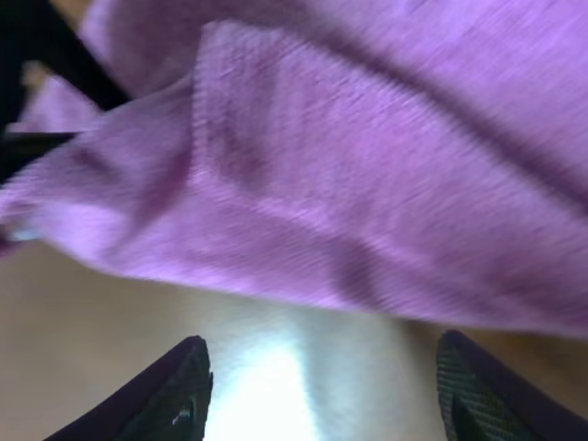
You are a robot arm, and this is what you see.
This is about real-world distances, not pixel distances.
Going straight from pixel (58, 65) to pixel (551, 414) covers 16.2 cm.
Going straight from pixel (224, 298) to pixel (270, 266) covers 2.5 cm.
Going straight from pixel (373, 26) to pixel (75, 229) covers 13.9 cm.
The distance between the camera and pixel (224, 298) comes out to 16.4 cm.
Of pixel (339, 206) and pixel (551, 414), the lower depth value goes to pixel (551, 414).
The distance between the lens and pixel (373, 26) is 15.0 cm.
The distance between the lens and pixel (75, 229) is 15.7 cm.
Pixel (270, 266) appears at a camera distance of 15.5 cm.
